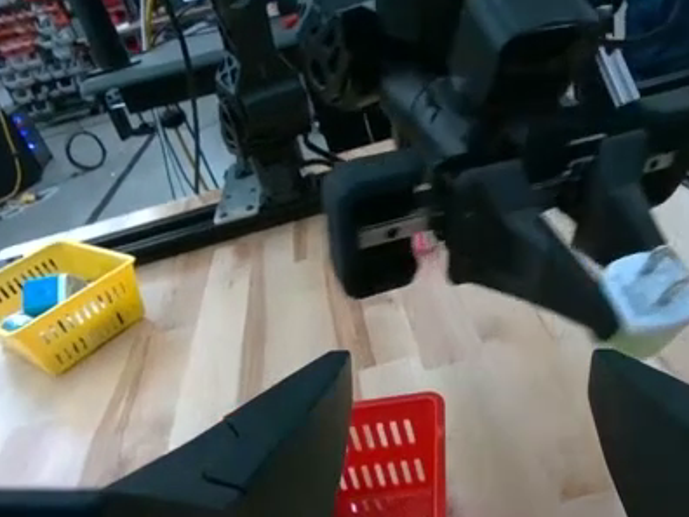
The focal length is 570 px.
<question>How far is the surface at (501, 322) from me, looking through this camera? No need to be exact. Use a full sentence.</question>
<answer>The depth of the surface at (501, 322) is 0.38 m.</answer>
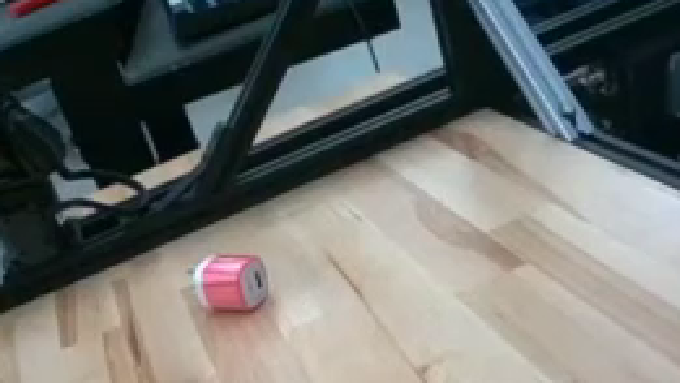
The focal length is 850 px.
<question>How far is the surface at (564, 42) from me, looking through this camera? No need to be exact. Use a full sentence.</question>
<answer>The depth of the surface at (564, 42) is 0.71 m.</answer>
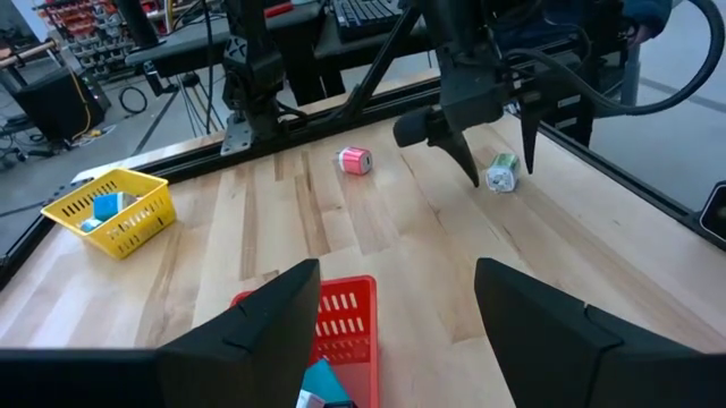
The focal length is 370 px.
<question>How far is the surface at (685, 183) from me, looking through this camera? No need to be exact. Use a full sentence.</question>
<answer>The depth of the surface at (685, 183) is 1.45 m.</answer>
